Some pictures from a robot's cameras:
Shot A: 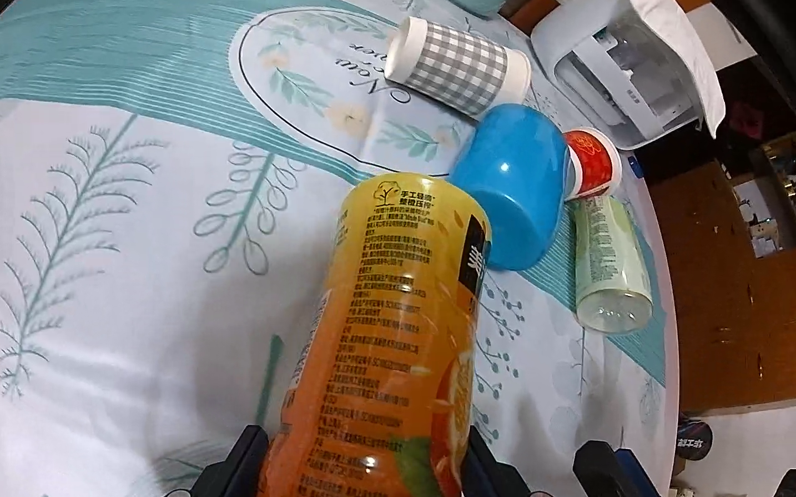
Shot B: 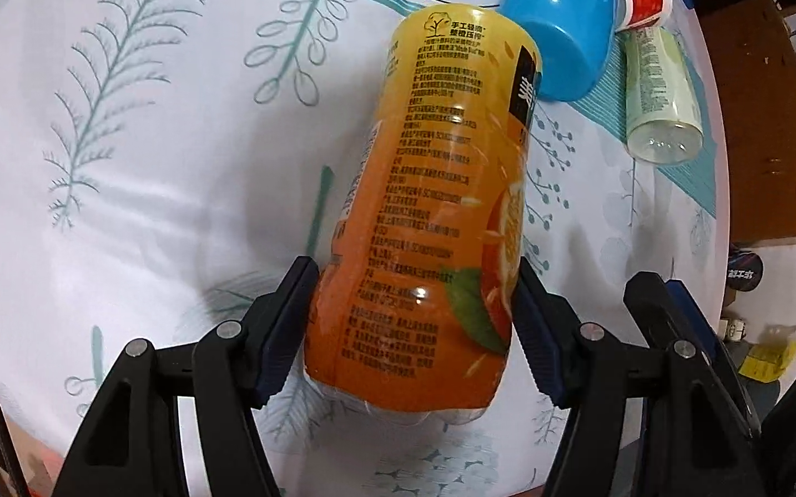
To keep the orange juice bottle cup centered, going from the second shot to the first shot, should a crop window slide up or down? down
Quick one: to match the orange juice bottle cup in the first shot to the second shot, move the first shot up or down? up
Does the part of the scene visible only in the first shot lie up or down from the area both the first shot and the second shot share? up
